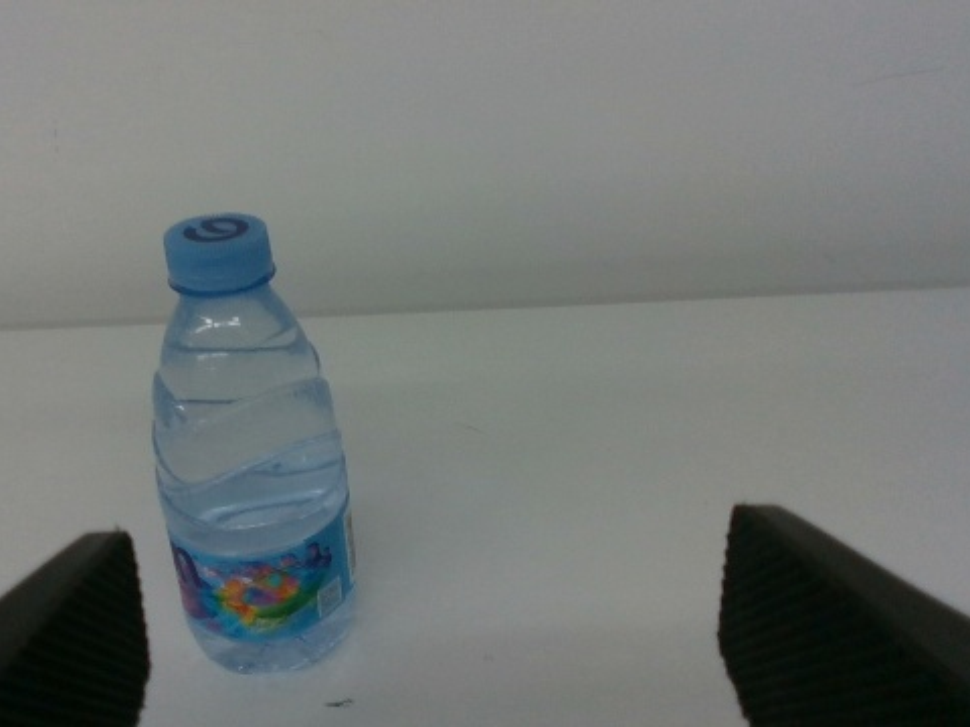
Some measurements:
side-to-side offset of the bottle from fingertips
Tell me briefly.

Probably 2 inches left.

